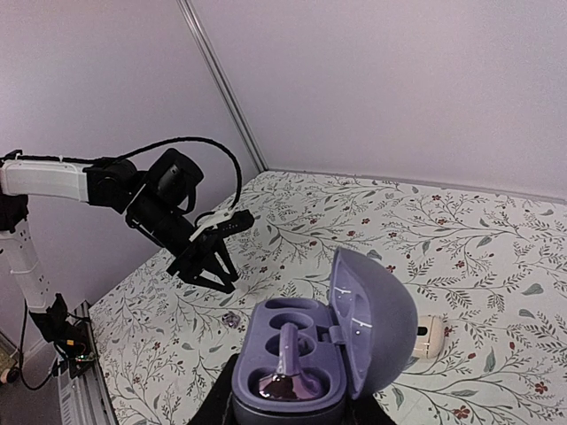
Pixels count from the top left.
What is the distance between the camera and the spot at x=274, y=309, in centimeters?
Looks like 9.1 cm.
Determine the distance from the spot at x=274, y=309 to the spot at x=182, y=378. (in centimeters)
approx 41.2 cm
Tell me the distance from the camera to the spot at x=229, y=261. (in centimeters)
That's 48.3 cm.
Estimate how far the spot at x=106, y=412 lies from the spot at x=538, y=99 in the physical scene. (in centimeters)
It's about 86.8 cm.
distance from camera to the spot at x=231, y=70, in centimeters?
The spot at x=231, y=70 sits about 85.1 cm away.
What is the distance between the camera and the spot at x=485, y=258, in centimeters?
The camera is 36.3 cm from the spot at x=485, y=258.
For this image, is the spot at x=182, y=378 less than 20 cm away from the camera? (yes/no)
No.
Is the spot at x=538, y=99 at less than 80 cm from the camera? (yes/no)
Yes.
